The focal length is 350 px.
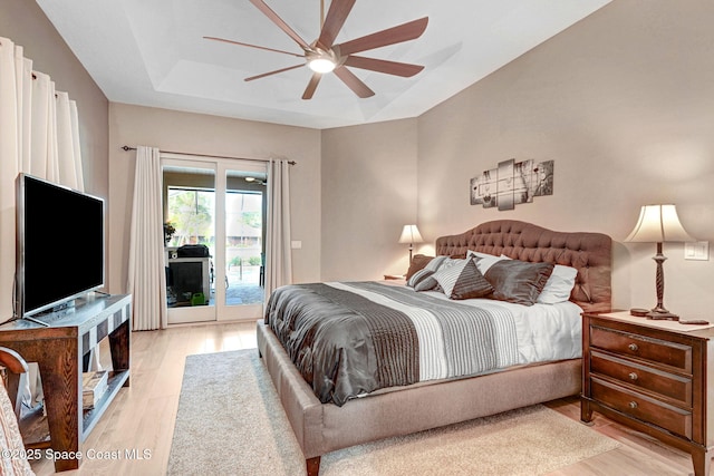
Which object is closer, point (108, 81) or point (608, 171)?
point (608, 171)

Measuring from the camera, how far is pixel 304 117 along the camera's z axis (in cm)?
500

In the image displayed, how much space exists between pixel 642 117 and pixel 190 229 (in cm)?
506

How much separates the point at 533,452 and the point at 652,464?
0.60 metres

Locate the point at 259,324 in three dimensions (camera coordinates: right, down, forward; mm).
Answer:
(-962, 857, 3441)

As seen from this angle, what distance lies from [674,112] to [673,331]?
1.55 m

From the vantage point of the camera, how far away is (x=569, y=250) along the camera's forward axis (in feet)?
9.76

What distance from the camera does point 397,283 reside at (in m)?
4.06

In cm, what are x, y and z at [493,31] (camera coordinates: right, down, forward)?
(123, -186, 315)

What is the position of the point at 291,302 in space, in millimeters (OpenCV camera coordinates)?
(-516, 511, 2760)

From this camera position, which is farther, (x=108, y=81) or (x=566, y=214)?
(x=108, y=81)

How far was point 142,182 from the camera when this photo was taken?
4.52 meters

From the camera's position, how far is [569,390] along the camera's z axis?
2.50m

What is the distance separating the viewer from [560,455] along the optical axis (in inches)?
77.1

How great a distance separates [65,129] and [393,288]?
3.14 meters

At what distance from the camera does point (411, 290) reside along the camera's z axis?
332cm

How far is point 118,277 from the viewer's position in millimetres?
4527

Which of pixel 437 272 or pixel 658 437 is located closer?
pixel 658 437

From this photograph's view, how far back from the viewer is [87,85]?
146 inches

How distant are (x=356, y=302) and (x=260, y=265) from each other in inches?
122

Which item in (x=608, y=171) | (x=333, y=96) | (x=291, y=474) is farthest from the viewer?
(x=333, y=96)

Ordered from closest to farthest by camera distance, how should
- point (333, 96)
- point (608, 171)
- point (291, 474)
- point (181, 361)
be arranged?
point (291, 474), point (608, 171), point (181, 361), point (333, 96)

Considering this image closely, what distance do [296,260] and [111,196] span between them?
256 centimetres
